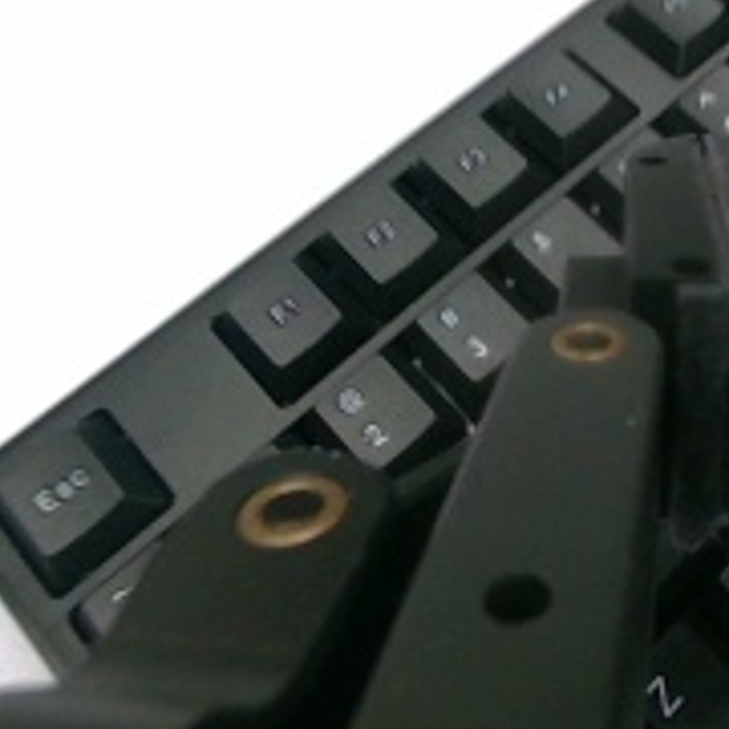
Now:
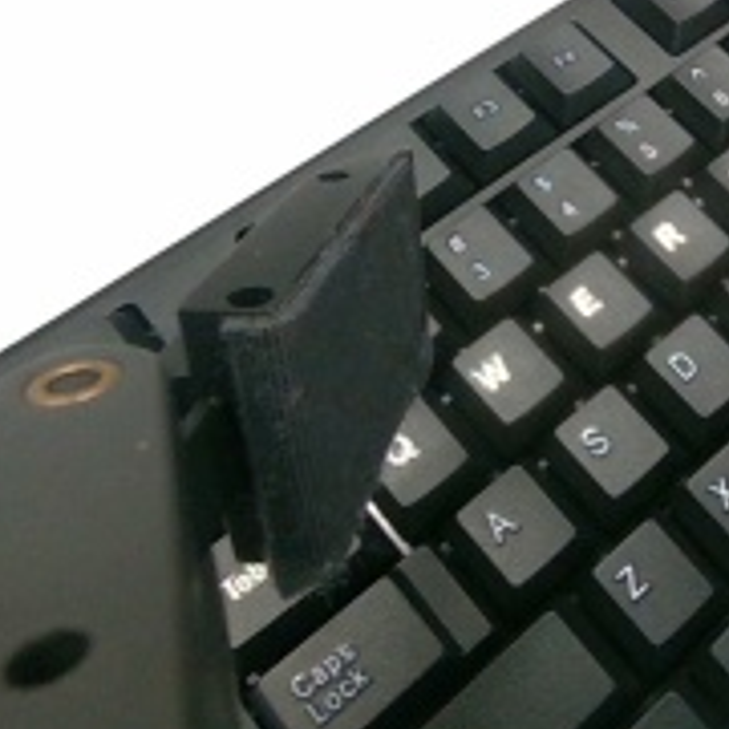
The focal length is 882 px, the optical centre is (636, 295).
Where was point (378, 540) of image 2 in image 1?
hidden
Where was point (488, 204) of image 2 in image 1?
[481, 268]
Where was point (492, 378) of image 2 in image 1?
hidden
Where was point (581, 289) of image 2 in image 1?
hidden
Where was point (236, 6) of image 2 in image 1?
[207, 55]
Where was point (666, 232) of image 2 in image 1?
hidden
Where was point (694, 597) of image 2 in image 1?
out of view
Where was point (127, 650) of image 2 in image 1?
on the gripper
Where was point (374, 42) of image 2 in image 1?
[356, 84]
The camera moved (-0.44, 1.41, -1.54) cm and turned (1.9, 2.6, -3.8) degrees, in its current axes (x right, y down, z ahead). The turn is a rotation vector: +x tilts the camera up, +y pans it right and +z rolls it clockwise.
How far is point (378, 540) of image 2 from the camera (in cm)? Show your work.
In image 1: hidden, so can't triangulate
Depth ≈ 12.7 cm
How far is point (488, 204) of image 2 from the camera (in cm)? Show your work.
In image 1: (481, 268)
Lens distortion: small
Corrected for the turn = (481, 268) rotated by (-1.9, -2.6, 3.8) degrees = (441, 285)
Parallax in y = 285 − 204 = 81 px
Pixels from centre = 285 − 295 = -10 px
Depth = (focal length × move down − pixels from centre × move ahead) ÷ parallax = (882 × 1.41 − (-10) × (-1.54)) ÷ 81 = (1243.62 − 15.4) ÷ 81 = 1228.22 ÷ 81 = 15.2 cm
